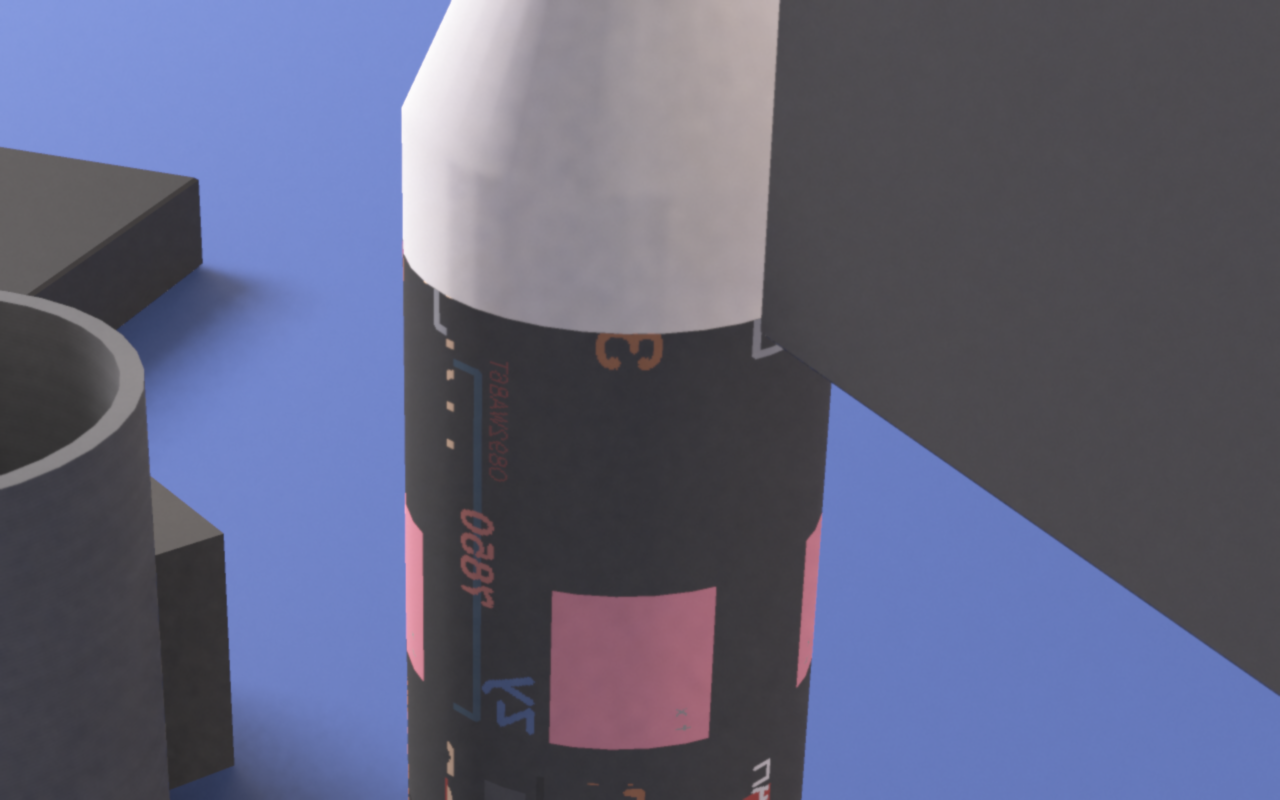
Question: Estimate the true distance between pixel column 462, row 653 and pixel column 286, row 542. Measure in m. Roughly is fine.
Answer: roughly 0.15 metres

Question: How far from the camera would you say pixel column 826, row 651 is? Measure in m. Roughly is fine.
Answer: roughly 0.46 metres

Question: How far is pixel column 1192, row 648 to pixel column 1238, row 332? Measure in m. Roughly is fine.
Answer: roughly 0.25 metres

Question: I need to know: is pixel column 1148, row 395 over 0.4 metres from the camera?
Answer: nope

Question: Is pixel column 1238, row 332 out past 0.1 metres from the camera?
Answer: yep

Question: How far away from the viewer does pixel column 151, row 356 sit? Measure in m. Roughly is fine.
Answer: roughly 0.57 metres

Question: Work out how far pixel column 1192, row 648 is from the camera's viewpoint. Measure in m. Roughly is fine.
Answer: roughly 0.47 metres

Question: the depth at pixel column 462, row 653? Measure in m. Roughly is fine.
Answer: roughly 0.34 metres

